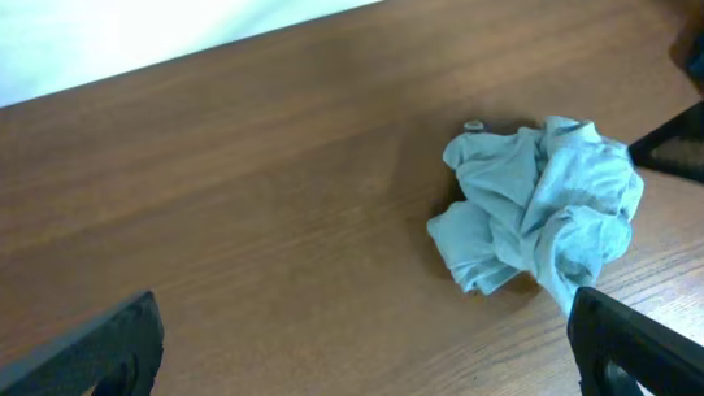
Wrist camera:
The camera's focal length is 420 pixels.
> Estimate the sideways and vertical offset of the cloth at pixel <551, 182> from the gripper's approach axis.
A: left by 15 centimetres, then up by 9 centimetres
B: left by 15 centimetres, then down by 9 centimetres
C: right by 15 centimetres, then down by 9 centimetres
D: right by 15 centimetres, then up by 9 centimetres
C
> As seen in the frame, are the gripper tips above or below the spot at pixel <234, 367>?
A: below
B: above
B
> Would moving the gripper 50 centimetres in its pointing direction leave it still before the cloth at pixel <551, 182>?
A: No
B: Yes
A
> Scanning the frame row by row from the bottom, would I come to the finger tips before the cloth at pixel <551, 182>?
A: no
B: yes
B
